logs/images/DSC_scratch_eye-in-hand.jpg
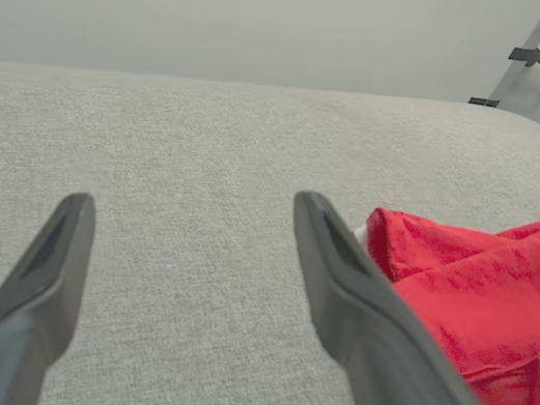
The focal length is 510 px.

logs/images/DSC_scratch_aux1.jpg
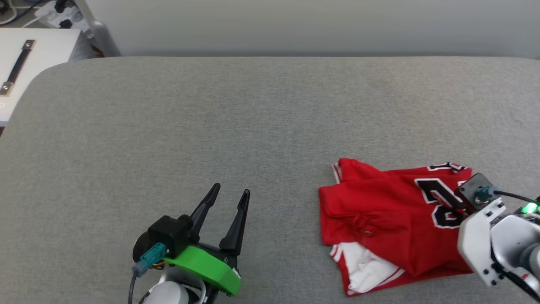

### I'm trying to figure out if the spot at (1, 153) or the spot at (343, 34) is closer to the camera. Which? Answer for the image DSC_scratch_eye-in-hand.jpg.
spot at (1, 153)

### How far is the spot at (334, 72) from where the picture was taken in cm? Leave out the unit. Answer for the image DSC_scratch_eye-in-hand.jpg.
76.0

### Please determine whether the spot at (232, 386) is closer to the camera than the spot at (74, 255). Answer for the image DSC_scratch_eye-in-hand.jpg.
nope

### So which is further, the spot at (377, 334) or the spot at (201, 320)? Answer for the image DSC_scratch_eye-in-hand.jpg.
spot at (201, 320)

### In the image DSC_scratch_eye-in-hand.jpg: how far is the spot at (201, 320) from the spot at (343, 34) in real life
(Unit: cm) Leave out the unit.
58.5

